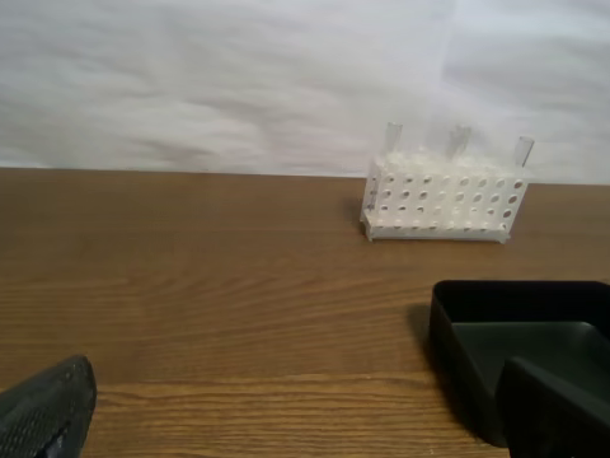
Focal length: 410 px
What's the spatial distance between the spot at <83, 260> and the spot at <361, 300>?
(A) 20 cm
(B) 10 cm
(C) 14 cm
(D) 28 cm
(D) 28 cm

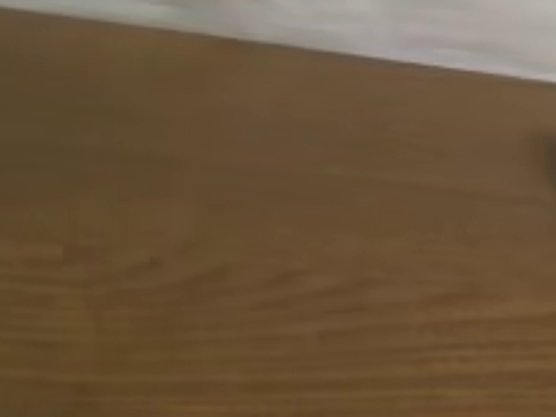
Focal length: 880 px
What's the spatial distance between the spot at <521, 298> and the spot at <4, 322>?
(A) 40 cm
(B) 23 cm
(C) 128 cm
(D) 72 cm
(B) 23 cm

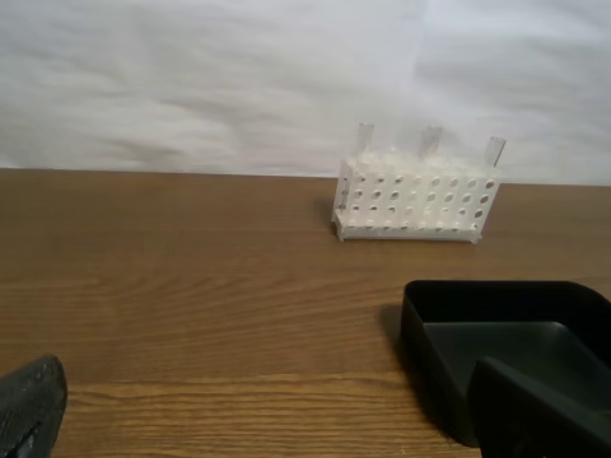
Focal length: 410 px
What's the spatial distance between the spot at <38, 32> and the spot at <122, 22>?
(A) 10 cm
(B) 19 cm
(A) 10 cm

